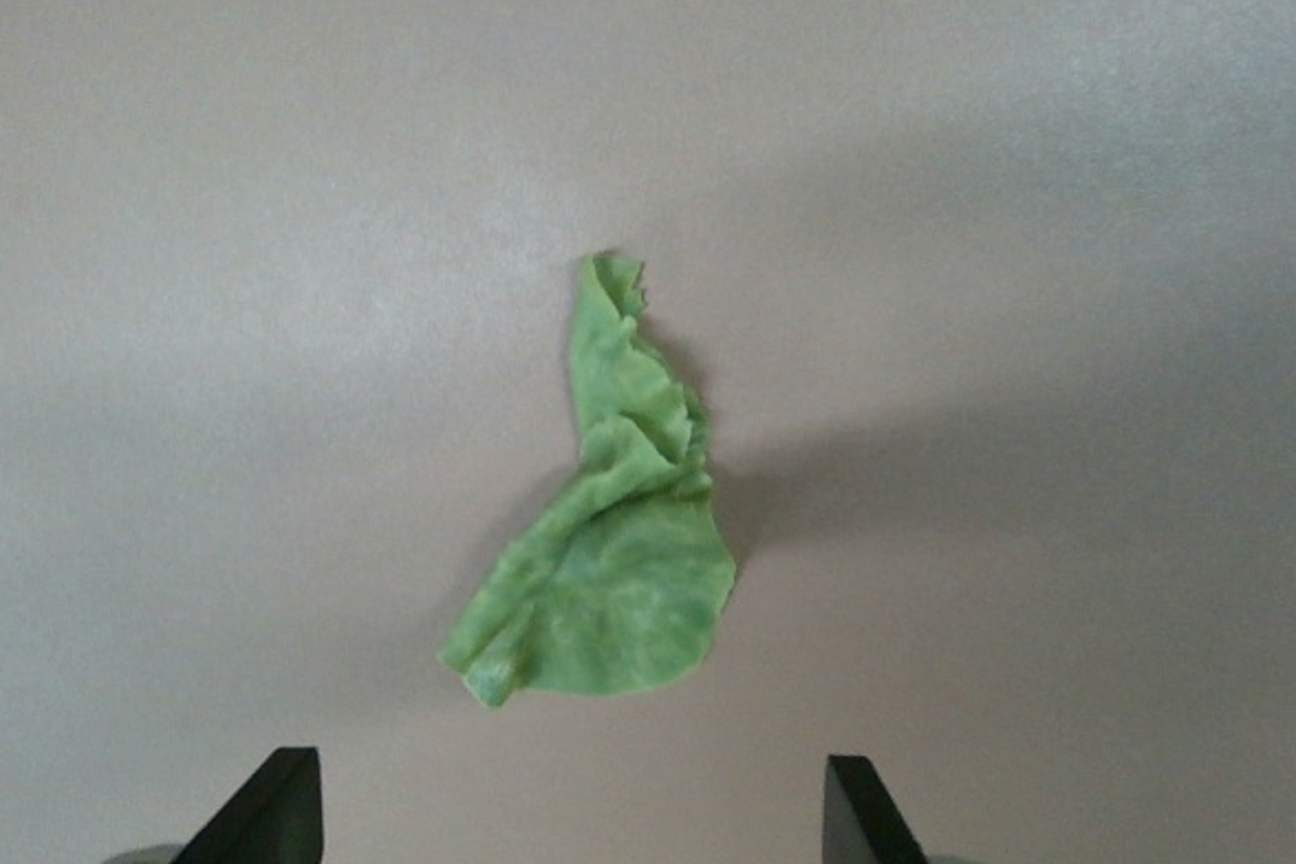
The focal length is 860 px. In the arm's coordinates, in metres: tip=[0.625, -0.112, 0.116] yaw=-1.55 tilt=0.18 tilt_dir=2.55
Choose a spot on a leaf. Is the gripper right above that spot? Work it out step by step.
Leaf: pixel (600, 602)
Where the gripper would land: (634, 580)
Error right in the picture ≈ -0.011 m
Error up in the picture ≈ -0.009 m
Picture right, in the arm's axes = (cos(yaw), sin(yaw)) = (cos(-1.55), sin(-1.55)) = (0.021, -1.000)
Picture up, in the arm's axes = (-sin(yaw), cos(yaw)) = (1.000, 0.021)
Move = error right * picture right + error up * picture up = -0.011 * (0.021, -1.000) + (-0.009) * (1.000, 0.021) = (-0.009, 0.011) m
Goal = tip + move = (0.625, -0.112) + (-0.009, 0.011) = (0.616, -0.101) m
Distance to move = sqrt((-0.009)^2 + 0.011^2) = 0.014 m
Lined up (within 0.02 m)? 0.014 < 0.02, so yes
